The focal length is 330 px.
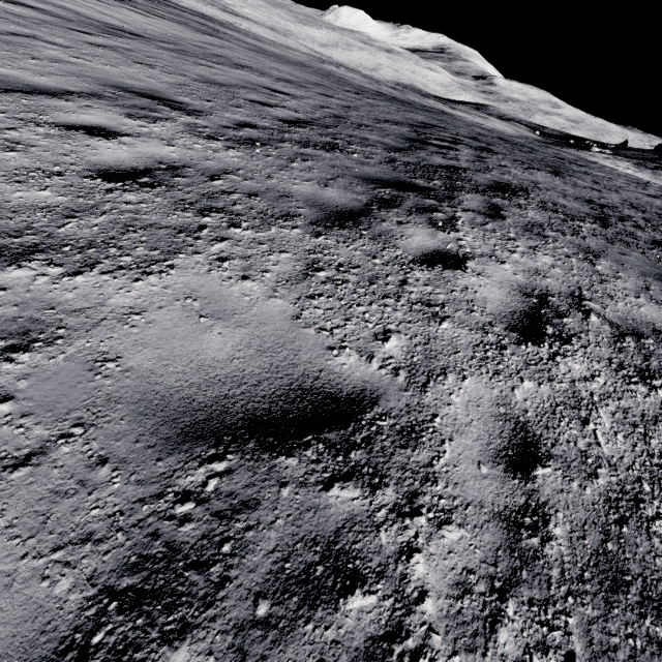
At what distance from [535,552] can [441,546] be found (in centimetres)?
51

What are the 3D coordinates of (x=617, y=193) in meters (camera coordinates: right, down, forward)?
(8.56, -4.10, 9.91)

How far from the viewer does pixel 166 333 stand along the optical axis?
2029 mm

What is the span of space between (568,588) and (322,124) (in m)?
7.77

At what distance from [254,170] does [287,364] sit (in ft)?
10.0

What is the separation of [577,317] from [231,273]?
3264 millimetres

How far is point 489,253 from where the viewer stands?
374cm

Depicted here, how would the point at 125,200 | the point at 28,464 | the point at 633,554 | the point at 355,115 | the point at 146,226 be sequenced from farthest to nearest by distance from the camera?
the point at 355,115 > the point at 125,200 > the point at 146,226 > the point at 633,554 > the point at 28,464

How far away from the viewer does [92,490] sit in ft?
4.51

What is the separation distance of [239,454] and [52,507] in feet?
2.39

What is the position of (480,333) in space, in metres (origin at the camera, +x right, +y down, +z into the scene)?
(1.23, 0.02, 2.72)

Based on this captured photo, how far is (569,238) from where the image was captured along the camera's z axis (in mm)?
4777

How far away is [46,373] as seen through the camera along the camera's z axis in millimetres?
1687

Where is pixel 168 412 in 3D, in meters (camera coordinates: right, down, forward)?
(-0.84, 0.42, 1.70)

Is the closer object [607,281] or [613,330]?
[613,330]

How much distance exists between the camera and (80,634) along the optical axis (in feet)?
3.55

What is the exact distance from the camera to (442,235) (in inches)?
149

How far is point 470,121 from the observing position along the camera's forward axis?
15703mm

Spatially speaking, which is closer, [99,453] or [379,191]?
[99,453]

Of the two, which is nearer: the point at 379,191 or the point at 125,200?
the point at 125,200

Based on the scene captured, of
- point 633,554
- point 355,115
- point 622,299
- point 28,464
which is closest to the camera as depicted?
point 28,464

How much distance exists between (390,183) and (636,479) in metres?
4.21

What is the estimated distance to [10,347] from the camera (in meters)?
1.75
